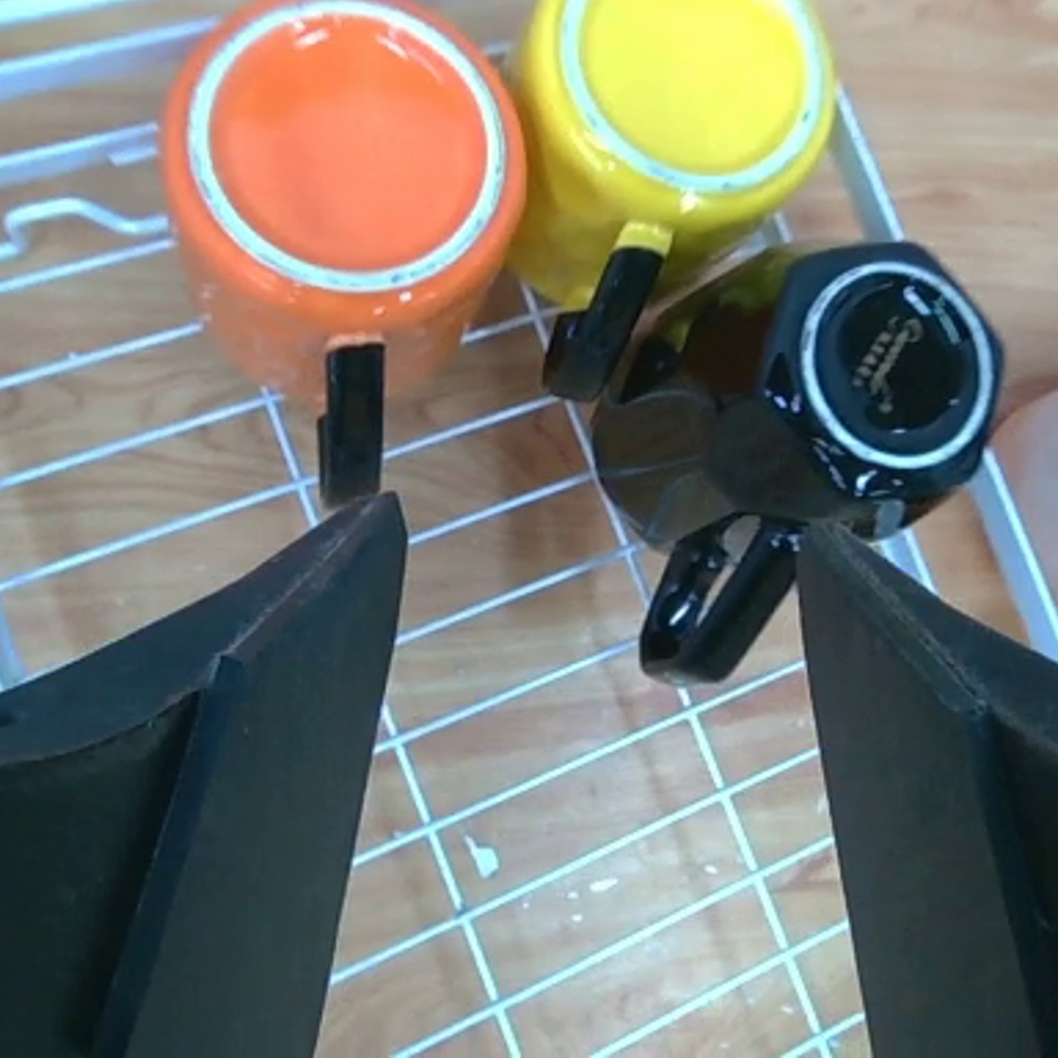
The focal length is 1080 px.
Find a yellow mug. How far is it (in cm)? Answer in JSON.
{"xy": [681, 84], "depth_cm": 26.5}
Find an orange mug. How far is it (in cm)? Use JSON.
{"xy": [343, 180], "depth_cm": 23.8}
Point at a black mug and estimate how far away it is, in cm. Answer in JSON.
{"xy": [836, 411], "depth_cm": 23.0}
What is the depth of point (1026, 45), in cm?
46.0
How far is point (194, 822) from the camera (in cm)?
7.7
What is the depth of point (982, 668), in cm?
9.3
